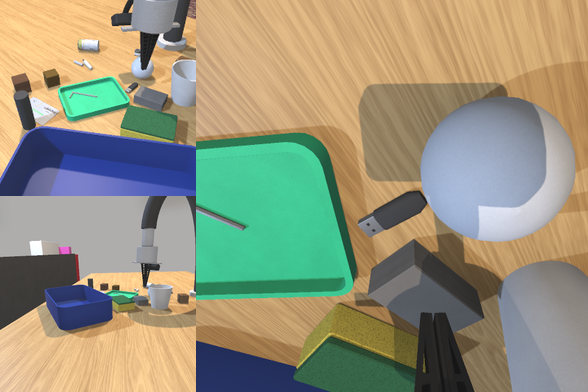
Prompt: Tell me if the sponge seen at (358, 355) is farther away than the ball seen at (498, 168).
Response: Yes.

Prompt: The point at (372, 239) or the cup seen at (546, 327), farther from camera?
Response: The point at (372, 239).

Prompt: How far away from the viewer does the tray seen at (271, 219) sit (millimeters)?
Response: 156 millimeters.

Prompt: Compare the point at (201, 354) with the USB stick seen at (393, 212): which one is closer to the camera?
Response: The USB stick seen at (393, 212).

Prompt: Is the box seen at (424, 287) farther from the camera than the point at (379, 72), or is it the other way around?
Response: The box seen at (424, 287).

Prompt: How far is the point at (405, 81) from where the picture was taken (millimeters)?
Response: 115 millimeters.

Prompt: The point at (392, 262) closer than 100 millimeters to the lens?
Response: No.

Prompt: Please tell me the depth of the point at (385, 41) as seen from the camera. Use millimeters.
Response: 108 millimeters.

